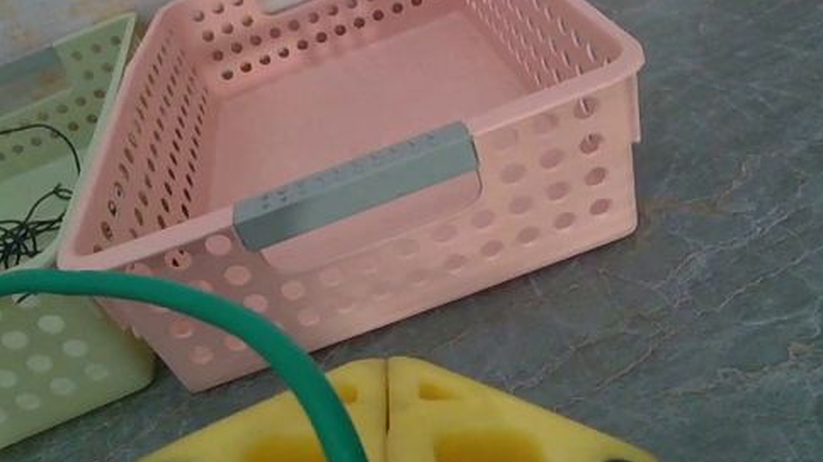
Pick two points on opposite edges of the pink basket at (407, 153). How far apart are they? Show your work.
Actual size ≈ 20.6 cm
Edges: (63, 242), (622, 32)
Size in the image = √((622 - 63)² + (242 - 32)²) = 597 px
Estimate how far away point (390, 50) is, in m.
0.469
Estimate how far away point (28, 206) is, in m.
0.449
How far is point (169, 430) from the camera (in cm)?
25.7
